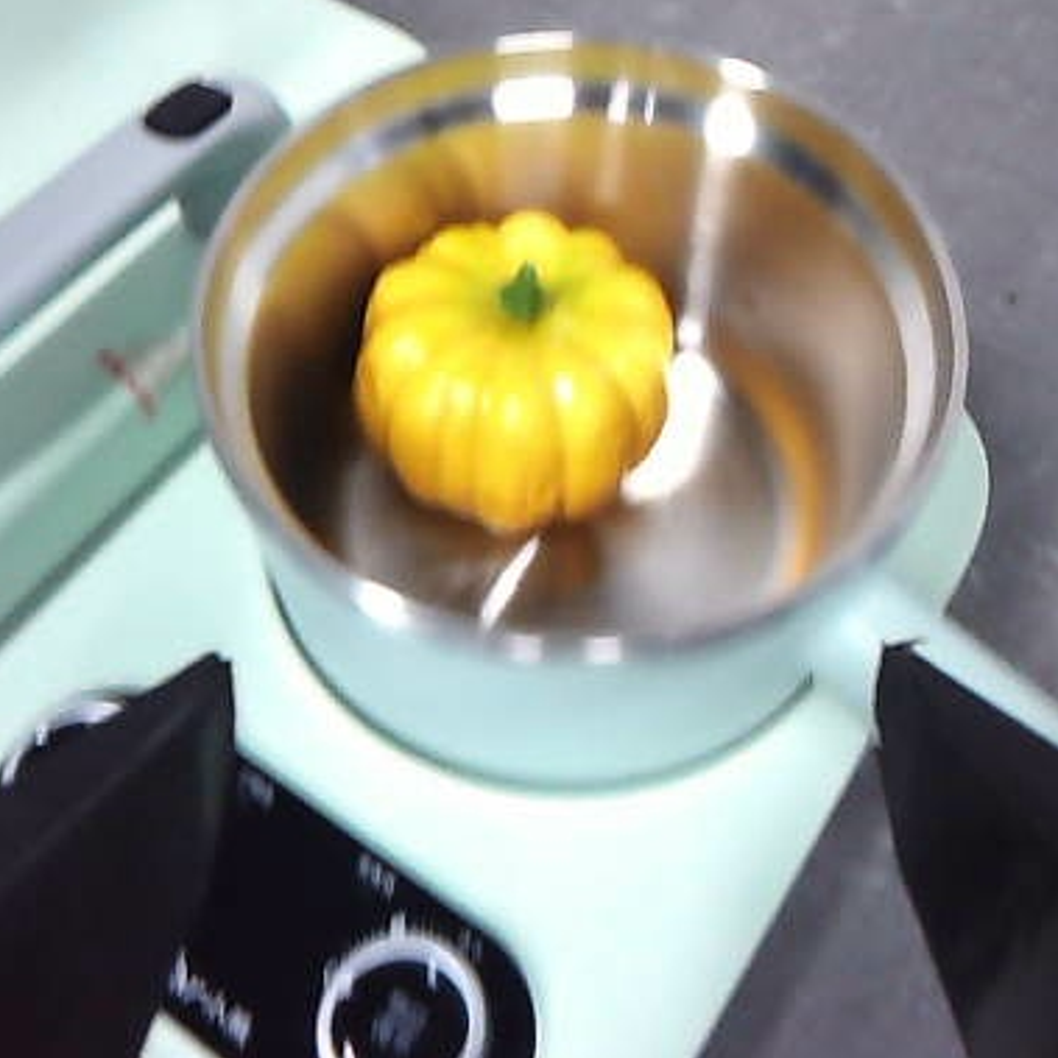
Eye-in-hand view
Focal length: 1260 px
> How far is the pumpkin @ (512, 364) from me, looking through this camera in centimetres? Answer in a sentence.
I'd say 29.0cm.
> Do you know how wide the pumpkin @ (512, 364) is in centimetres? Tell me briefly.
Roughly 7.3cm.
